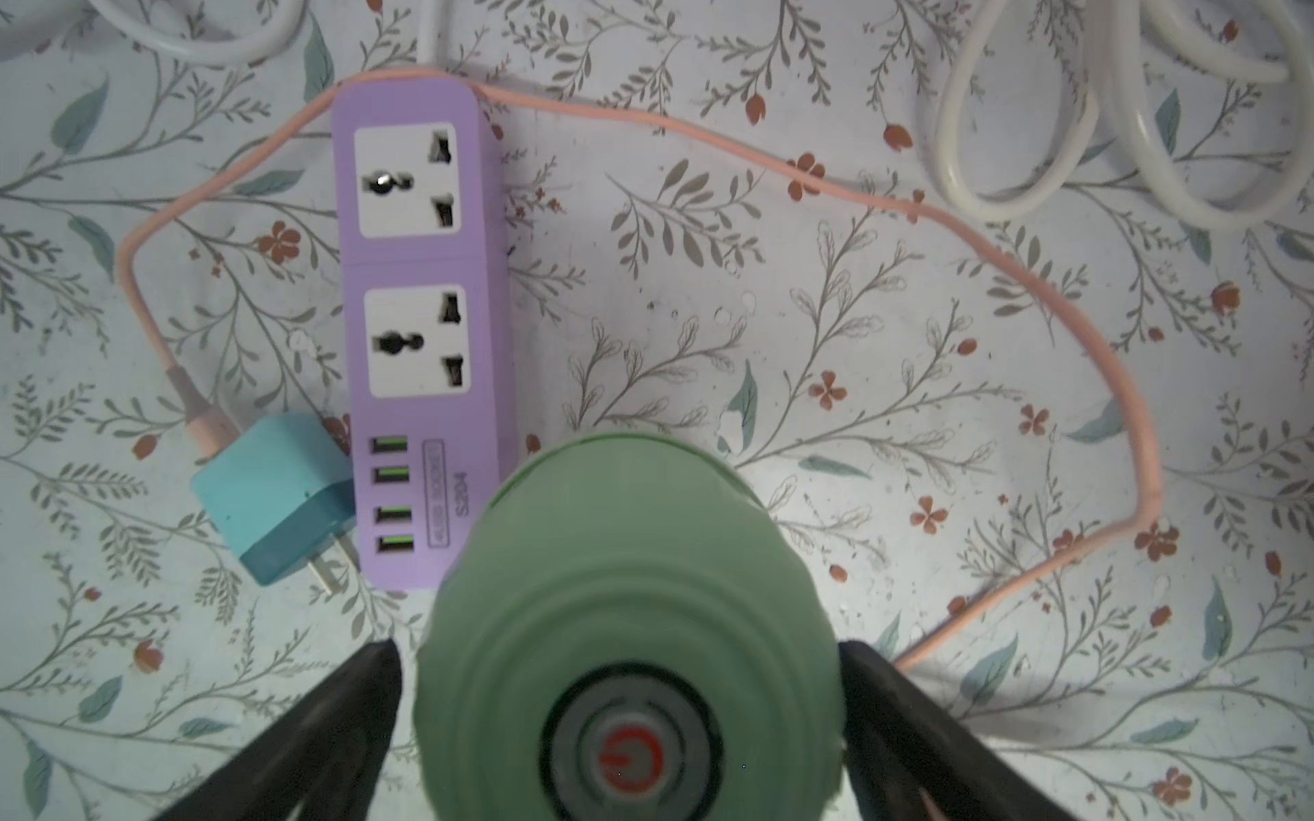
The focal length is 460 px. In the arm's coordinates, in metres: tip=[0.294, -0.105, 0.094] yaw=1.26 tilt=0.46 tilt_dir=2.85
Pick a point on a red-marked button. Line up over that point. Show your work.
Red-marked button: at (631, 754)
Going straight down, the gripper lands at: (625, 666)
Gap right in the image ≈ 0.001 m
Gap up in the image ≈ 0.003 m
Image right, in the arm's axes = (cos(yaw), sin(yaw)) = (cos(1.26), sin(1.26)) = (0.306, 0.952)
Image up, in the arm's axes = (-sin(yaw), cos(yaw)) = (-0.952, 0.306)
Move = gap right · image right + gap up · image up = 0.001 · (0.306, 0.952) + 0.003 · (-0.952, 0.306) = (-0.003, 0.002) m
Goal = tip + move = (0.294, -0.105) + (-0.003, 0.002) = (0.291, -0.103) m
Length of the move = √((-0.003)² + 0.002²) = 0.004 m
Lined up before the move (within 0.02 m)? 0.004 < 0.02, so yes
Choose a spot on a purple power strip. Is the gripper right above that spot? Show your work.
Purple power strip: at (419, 285)
Going straight down, the gripper lands at: (625, 666)
Gap right in the image ≈ -0.067 m
Gap up in the image ≈ 0.087 m
Image right, in the arm's axes = (cos(yaw), sin(yaw)) = (cos(1.26), sin(1.26)) = (0.306, 0.952)
Image up, in the arm's axes = (-sin(yaw), cos(yaw)) = (-0.952, 0.306)
Move = gap right · image right + gap up · image up = -0.067 · (0.306, 0.952) + 0.087 · (-0.952, 0.306) = (-0.103, -0.037) m
Goal = tip + move = (0.294, -0.105) + (-0.103, -0.037) = (0.191, -0.142) m
Length of the move = √((-0.103)² + (-0.037)²) = 0.109 m
Lined up (within 0.02 m)? 0.109 ≥ 0.02, so no
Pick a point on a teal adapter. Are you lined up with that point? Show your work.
Teal adapter: at (275, 497)
Going straight down, the gripper lands at: (625, 666)
Gap right in the image ≈ -0.120 m
Gap up in the image ≈ 0.020 m
Image right, in the arm's axes = (cos(yaw), sin(yaw)) = (cos(1.26), sin(1.26)) = (0.306, 0.952)
Image up, in the arm's axes = (-sin(yaw), cos(yaw)) = (-0.952, 0.306)
Move = gap right · image right + gap up · image up = -0.120 · (0.306, 0.952) + 0.020 · (-0.952, 0.306) = (-0.056, -0.108) m
Goal = tip + move = (0.294, -0.105) + (-0.056, -0.108) = (0.238, -0.213) m
Length of the move = √((-0.056)² + (-0.108)²) = 0.122 m
Lined up (within 0.02 m)? 0.122 ≥ 0.02, so no
